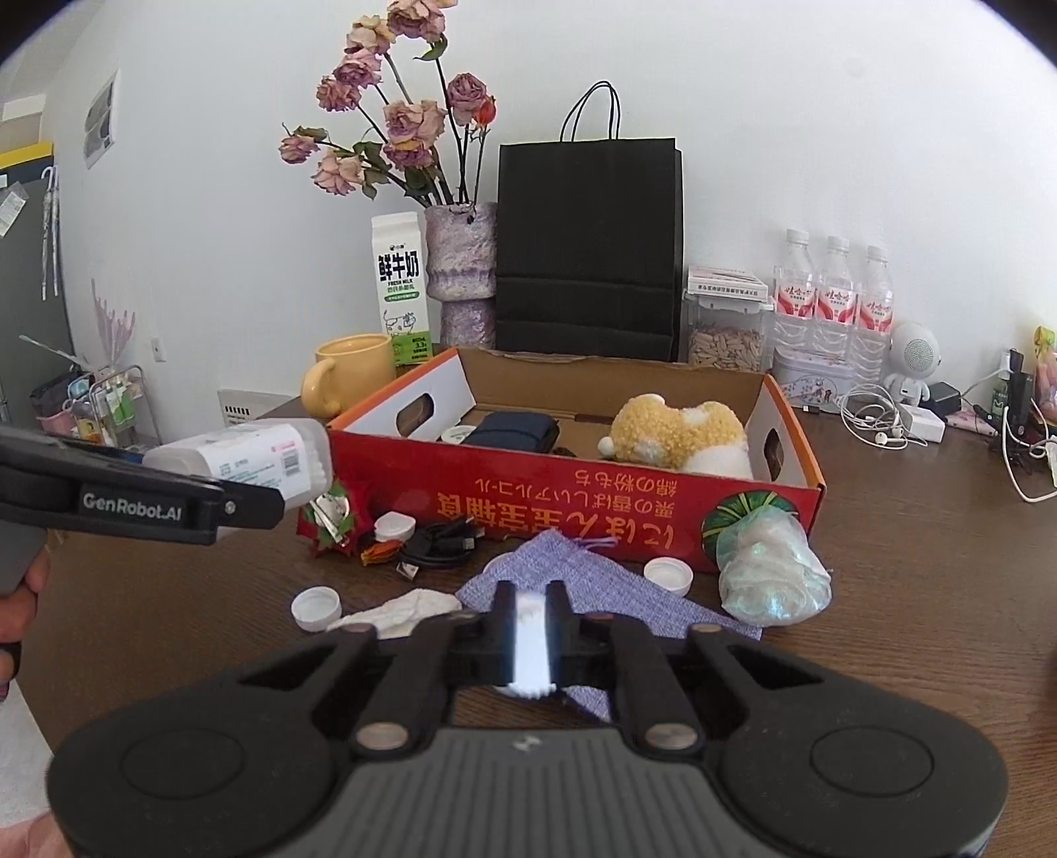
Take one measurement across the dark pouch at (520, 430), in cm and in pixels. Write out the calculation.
Actual span ≈ 6.9 cm
Edges: (476, 426), (558, 435)
Span in pixels = √((558 − 476)² + (435 − 426)²) = 82 px
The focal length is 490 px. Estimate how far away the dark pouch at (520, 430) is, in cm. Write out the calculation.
Depth = focal length × actual span / span in pixels = 490 × 6.9 / 82 = 41.2 cm
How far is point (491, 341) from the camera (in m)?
0.734
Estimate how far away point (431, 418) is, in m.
0.456
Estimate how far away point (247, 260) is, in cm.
96.2
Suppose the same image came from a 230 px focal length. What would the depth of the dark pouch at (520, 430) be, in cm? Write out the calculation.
Depth = focal length × actual span / span in pixels = 230 × 6.9 / 82 = 19.4 cm
